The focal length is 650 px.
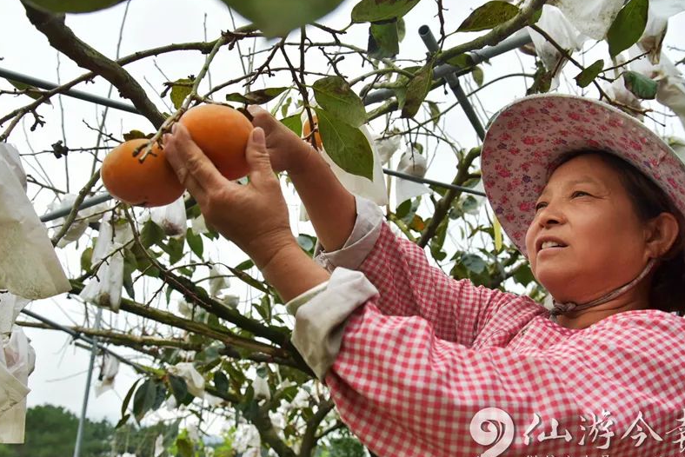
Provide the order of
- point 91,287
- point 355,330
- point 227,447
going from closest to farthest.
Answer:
1. point 355,330
2. point 91,287
3. point 227,447

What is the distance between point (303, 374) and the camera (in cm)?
169

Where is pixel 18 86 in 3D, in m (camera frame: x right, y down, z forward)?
(-0.38, -0.17, 0.77)

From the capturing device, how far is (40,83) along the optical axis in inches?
27.2

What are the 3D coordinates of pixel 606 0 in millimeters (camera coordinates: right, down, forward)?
(295, -255, 730)

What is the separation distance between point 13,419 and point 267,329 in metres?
0.61

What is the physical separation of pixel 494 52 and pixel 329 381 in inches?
25.3

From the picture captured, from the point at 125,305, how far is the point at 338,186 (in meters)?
0.63

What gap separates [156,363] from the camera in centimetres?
230

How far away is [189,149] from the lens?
521 mm

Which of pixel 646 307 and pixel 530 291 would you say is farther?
pixel 530 291

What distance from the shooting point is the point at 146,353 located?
5.83 feet

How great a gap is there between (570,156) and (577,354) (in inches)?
15.3

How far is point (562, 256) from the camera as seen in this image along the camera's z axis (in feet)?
2.44

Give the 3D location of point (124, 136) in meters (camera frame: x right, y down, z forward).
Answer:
(-0.21, -0.09, 0.62)

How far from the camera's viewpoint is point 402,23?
1.17 metres

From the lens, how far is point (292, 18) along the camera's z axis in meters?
0.22

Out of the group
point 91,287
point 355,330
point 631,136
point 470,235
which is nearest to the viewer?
point 355,330

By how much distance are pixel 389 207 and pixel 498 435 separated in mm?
1087

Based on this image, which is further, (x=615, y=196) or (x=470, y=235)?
(x=470, y=235)

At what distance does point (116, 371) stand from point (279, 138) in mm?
1663

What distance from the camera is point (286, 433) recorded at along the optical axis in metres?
3.31

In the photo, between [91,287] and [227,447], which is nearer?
[91,287]
